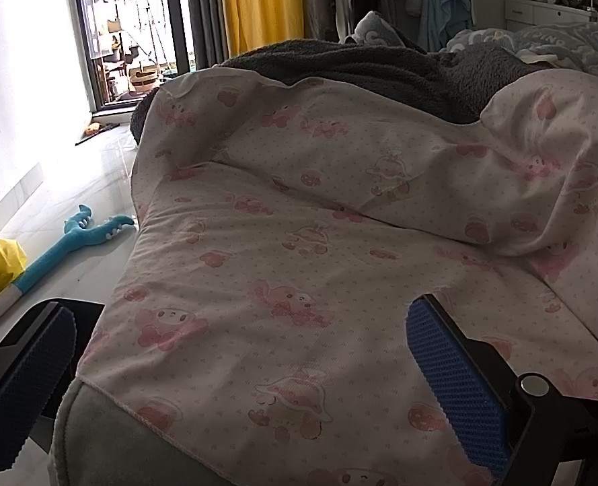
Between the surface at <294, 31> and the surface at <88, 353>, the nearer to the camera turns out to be the surface at <88, 353>.
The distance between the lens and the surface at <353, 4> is 5.6 feet.
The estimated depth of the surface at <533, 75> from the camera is 1.1 feet.
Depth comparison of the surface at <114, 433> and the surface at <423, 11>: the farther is the surface at <423, 11>.
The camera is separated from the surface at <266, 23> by 6.2 feet.
